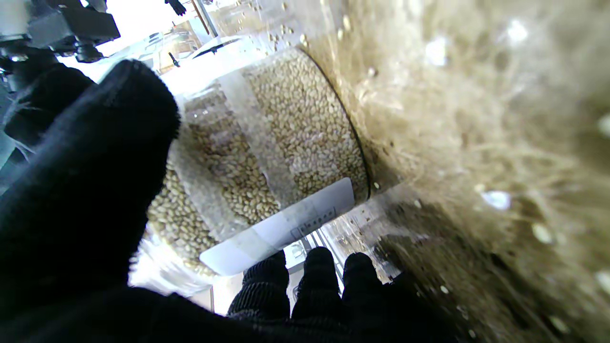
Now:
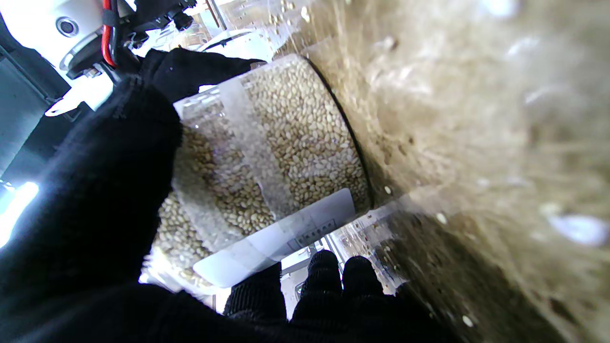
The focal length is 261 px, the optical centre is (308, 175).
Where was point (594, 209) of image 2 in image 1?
[502, 185]
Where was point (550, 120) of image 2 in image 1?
[472, 130]
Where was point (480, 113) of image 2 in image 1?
[434, 124]
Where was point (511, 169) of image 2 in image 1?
[456, 162]
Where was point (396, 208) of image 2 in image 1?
[384, 200]
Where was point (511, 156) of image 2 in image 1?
[455, 153]
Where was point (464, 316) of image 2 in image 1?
[441, 286]
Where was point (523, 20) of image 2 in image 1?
[450, 68]
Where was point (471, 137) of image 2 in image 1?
[430, 141]
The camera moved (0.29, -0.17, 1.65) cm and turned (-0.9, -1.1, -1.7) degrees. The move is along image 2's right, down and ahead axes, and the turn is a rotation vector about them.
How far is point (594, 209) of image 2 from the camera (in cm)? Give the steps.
In image 1: (502, 185)
Lens distortion: too large to triangulate
Depth by eye ≈ 2.9 cm
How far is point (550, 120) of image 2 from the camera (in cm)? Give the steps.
In image 1: (472, 130)
Lens distortion: small
Without the rotation = (472, 130) rotated by (0.9, 1.1, 1.7) degrees = (481, 130)
Shift in x = 481 - 550 = -69 px
Pixels from centre = 481 - 308 = 173 px
Depth = (focal length · move right - pixels from centre · move ahead) / shift = (261 · 0.29 - 173 · 1.65) / (-69) = (75.69 - 285.45) / (-69) = -209.76 / (-69) = 3.0 cm
